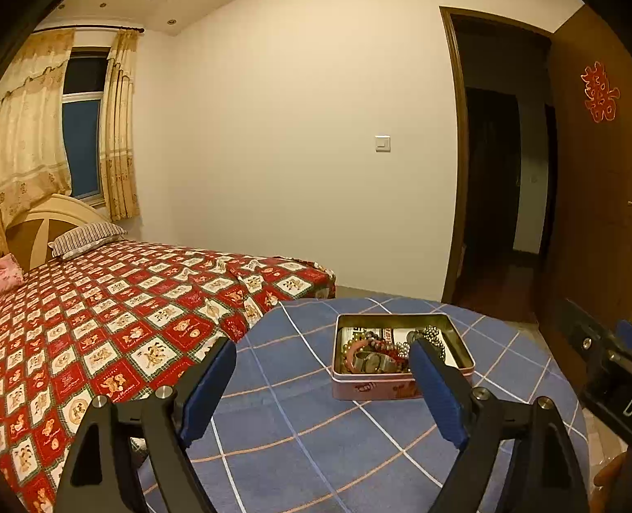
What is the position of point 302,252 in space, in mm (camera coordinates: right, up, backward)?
(-92, 25, -1743)

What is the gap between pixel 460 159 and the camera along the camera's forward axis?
3.843 feet

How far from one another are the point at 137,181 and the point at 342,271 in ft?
6.406

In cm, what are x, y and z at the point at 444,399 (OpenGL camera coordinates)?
(4.5, -5.0, -7.0)

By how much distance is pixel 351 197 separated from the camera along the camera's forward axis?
149.4cm

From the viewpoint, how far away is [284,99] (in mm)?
1447

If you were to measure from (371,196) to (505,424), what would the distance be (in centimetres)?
148.3

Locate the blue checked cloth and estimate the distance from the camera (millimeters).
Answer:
(298, 436), 239 millimeters

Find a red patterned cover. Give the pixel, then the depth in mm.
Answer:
(114, 309), 509 mm

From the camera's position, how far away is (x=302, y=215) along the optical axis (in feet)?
5.425

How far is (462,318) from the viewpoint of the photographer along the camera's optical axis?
0.433 metres

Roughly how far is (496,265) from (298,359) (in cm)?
282.8

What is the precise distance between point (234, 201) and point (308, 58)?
117.9cm

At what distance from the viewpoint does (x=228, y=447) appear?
21.1cm

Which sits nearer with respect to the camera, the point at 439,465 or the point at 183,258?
the point at 439,465

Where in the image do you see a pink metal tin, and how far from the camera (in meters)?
[376,389], 0.279 meters

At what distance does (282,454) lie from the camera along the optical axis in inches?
8.42

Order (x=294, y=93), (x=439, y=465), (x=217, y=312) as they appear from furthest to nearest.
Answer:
(x=294, y=93)
(x=217, y=312)
(x=439, y=465)

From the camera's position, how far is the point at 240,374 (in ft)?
1.085

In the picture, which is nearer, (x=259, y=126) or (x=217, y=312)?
(x=217, y=312)

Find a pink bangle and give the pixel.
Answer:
[353,351]
